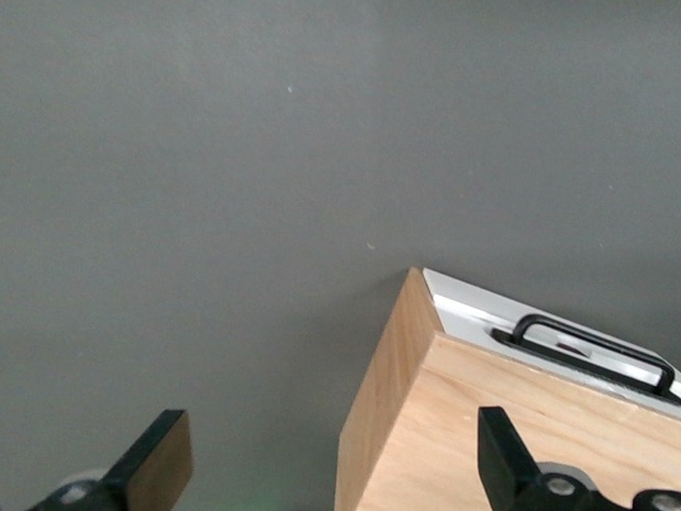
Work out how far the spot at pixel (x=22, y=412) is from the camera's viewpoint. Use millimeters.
approx. 676 millimeters
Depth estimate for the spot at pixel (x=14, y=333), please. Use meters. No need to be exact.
approx. 0.65 meters
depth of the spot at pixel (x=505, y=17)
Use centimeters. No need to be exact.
approx. 53 centimeters
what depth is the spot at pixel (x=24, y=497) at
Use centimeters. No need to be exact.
approx. 71 centimeters
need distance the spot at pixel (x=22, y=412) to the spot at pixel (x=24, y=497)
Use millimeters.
approx. 135 millimeters
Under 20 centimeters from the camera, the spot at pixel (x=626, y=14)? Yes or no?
no
